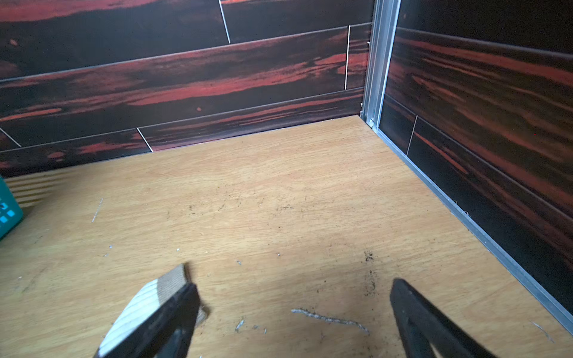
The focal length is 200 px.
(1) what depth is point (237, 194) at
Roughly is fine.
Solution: 12 in
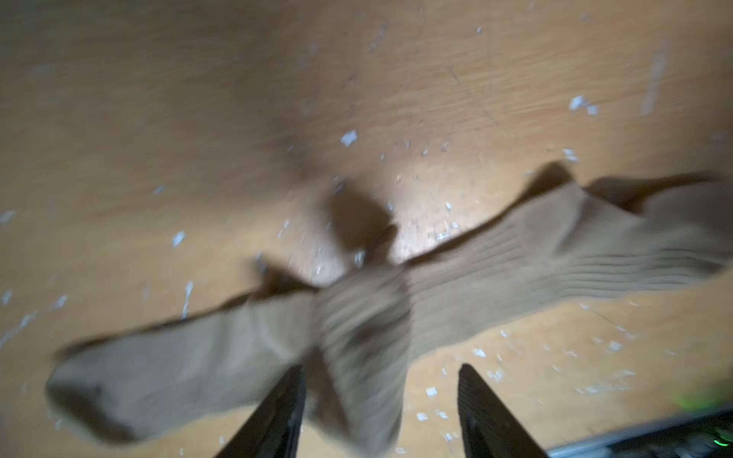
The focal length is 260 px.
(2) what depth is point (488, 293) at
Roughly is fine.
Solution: 7 in
